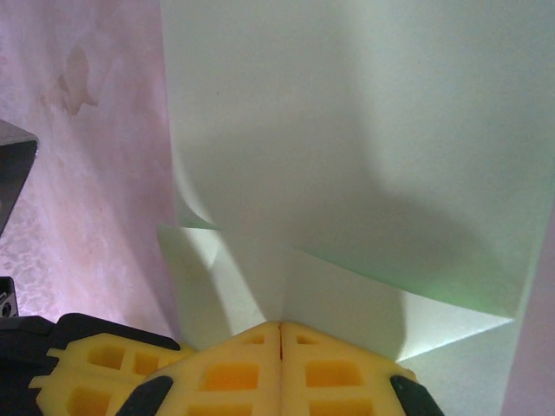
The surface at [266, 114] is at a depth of 8.2 cm.
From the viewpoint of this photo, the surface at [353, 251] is 7.3 cm away.
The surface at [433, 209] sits 6.1 cm from the camera.
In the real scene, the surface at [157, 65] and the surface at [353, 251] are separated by 8.6 cm, point to point.
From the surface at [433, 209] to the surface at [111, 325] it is 10.8 cm.
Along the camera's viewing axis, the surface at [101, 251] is 17.5 cm out.
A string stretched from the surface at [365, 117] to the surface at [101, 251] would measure 15.8 cm.
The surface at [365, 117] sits 6.6 cm from the camera.
